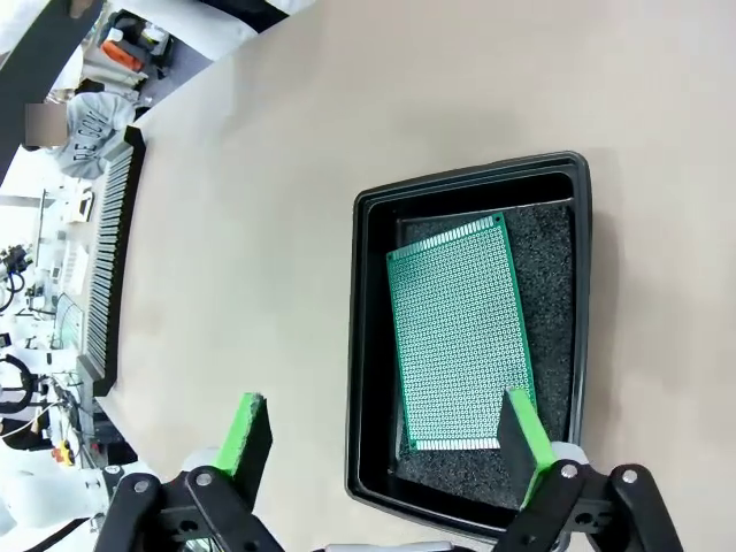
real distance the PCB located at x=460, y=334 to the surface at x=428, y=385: 0.035 m
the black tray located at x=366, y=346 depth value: 0.237 m
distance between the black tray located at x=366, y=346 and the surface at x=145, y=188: 0.554 m
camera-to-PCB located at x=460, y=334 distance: 0.212 m
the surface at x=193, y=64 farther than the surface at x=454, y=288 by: 2.658 m
